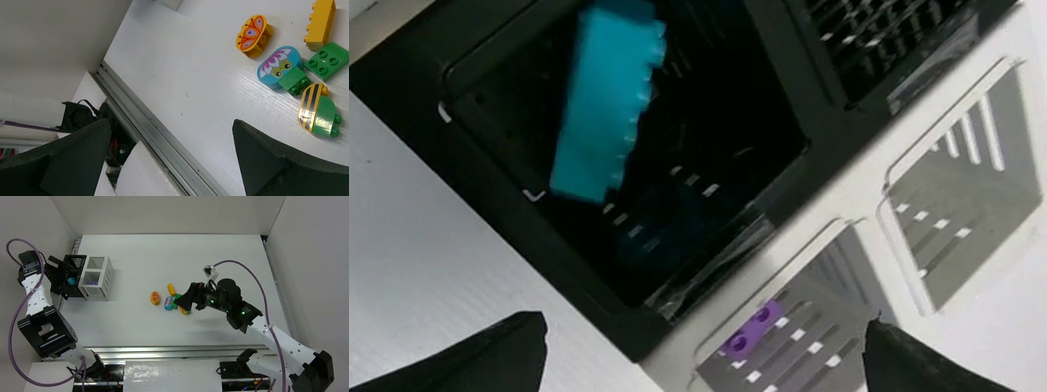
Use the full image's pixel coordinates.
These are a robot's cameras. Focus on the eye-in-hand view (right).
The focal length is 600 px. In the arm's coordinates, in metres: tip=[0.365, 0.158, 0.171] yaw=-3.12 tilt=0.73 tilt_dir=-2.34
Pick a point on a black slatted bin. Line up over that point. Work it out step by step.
Black slatted bin: at (392, 37)
Spot straight below the gripper: (637, 276)
Gap right in the image ≈ -0.055 m
Gap up in the image ≈ 0.068 m
Image right, in the arm's axes = (cos(yaw), sin(yaw)) = (cos(-3.12), sin(-3.12)) = (-1.000, -0.022)
Image up, in the arm's axes = (-sin(yaw), cos(yaw)) = (0.022, -1.000)
Move = gap right × image right + gap up × image up = -0.055 × (-1.000, -0.022) + 0.068 × (0.022, -1.000) = (0.056, -0.067) m
New position = tip + move = (0.365, 0.158) + (0.056, -0.067) = (0.421, 0.091) m
Distance to move = √(0.056² + (-0.067)²) = 0.087 m
Lined up before moving (within 0.02 m)? 0.087 ≥ 0.02, so no
